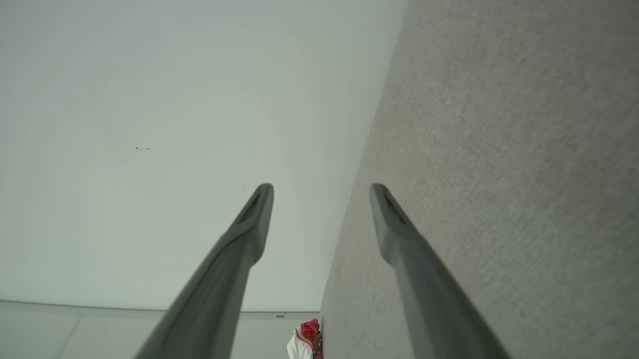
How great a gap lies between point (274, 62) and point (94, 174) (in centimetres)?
59.9

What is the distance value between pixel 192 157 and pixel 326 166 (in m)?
0.35

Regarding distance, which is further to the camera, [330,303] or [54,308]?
[54,308]

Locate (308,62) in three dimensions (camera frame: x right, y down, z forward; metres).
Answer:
(-0.021, -0.249, 0.523)

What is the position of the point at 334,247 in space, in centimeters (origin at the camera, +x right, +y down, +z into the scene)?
(5.4, 23.9, 83.4)

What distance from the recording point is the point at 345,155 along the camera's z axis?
2.120 ft

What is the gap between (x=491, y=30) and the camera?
16.3 cm

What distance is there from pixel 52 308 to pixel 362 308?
4.488ft

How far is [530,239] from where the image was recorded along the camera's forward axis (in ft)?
0.41

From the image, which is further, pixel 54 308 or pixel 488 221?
pixel 54 308

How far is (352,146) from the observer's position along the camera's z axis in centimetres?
63.2

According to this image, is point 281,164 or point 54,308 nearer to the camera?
point 281,164

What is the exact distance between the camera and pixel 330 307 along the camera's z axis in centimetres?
53.0

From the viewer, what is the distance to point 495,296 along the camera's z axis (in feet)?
0.46

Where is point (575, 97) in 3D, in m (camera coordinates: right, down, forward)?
(0.124, -0.038, 0.110)

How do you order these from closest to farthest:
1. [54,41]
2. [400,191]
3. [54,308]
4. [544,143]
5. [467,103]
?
[544,143]
[467,103]
[400,191]
[54,41]
[54,308]

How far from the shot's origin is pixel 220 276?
0.07m

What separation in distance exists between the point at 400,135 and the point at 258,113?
396 millimetres

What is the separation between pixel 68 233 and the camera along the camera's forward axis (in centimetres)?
76.9

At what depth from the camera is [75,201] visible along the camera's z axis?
2.301 feet

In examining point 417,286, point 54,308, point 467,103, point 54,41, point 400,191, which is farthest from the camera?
point 54,308

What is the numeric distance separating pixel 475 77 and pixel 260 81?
1.520ft

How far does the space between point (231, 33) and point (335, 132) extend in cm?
31.0
